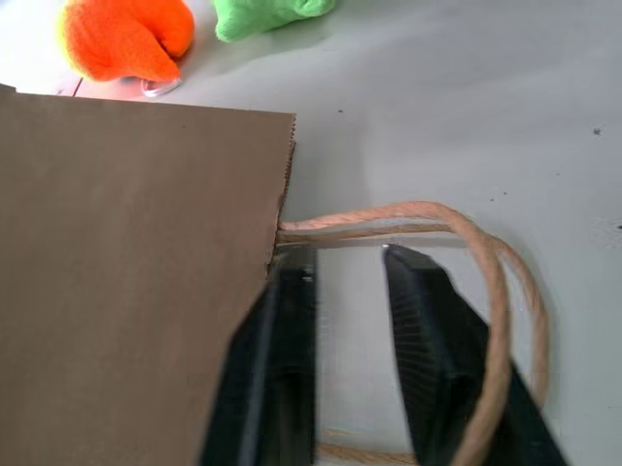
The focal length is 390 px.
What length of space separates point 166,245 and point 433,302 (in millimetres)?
109

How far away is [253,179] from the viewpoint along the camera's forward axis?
161mm

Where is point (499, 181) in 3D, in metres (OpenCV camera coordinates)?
(0.074, -0.021, 0.151)

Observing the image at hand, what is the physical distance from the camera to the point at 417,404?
0.238 feet

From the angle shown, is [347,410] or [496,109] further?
[496,109]

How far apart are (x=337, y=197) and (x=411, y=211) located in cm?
3.3

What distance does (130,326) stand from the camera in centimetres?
12.8

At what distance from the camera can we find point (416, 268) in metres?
0.079

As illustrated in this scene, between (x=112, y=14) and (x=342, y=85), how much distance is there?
15.3cm

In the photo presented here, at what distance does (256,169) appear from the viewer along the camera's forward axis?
0.538 feet

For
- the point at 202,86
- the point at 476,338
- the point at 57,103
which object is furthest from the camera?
the point at 202,86

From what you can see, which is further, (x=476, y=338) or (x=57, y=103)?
(x=57, y=103)

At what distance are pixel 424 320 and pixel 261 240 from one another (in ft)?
0.289

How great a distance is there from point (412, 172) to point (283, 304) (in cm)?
11.2

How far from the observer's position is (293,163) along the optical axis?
18.4 cm

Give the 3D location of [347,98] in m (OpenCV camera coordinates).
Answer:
(0.019, -0.071, 0.201)

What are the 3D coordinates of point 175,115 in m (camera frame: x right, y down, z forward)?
(-0.064, -0.056, 0.180)

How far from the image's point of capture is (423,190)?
0.156 metres

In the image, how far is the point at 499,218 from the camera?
0.464 ft

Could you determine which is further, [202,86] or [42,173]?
[202,86]

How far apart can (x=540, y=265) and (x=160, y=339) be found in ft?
0.426

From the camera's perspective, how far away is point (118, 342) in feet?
0.407

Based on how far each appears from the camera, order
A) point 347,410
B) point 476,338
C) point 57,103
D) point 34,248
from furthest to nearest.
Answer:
point 57,103, point 34,248, point 347,410, point 476,338
